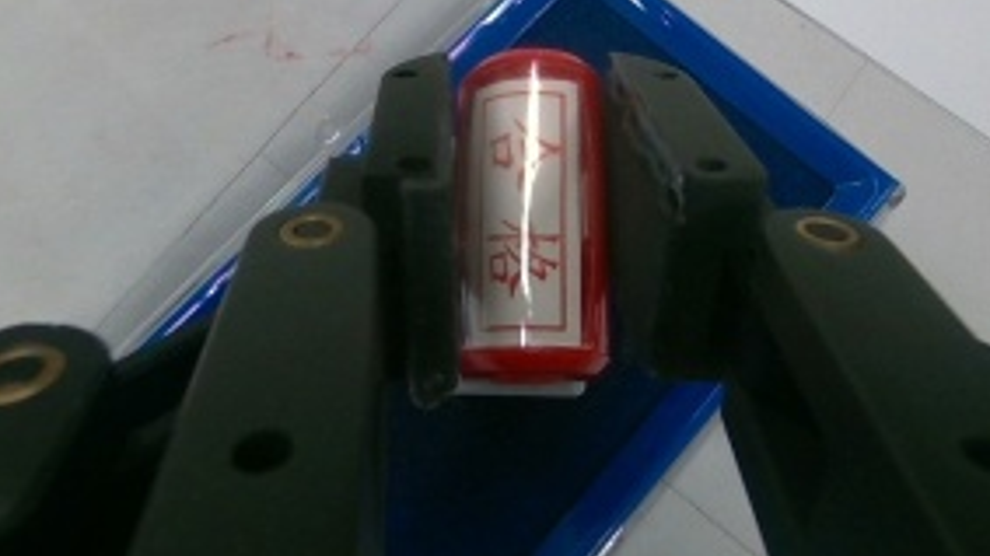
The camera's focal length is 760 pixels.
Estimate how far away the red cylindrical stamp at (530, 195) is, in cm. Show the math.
Actual size ≈ 4.8 cm
Opposite edges: (528, 50), (534, 393)
Size in the image = √((534 − 528)² + (393 − 50)²) = 343 px
Distance from the camera = focal length × actual size ÷ size in the image = 760 × 4.8 ÷ 343 = 10.6 cm
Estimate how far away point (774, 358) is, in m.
0.077
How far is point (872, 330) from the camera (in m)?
0.065
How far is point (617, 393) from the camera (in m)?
0.136
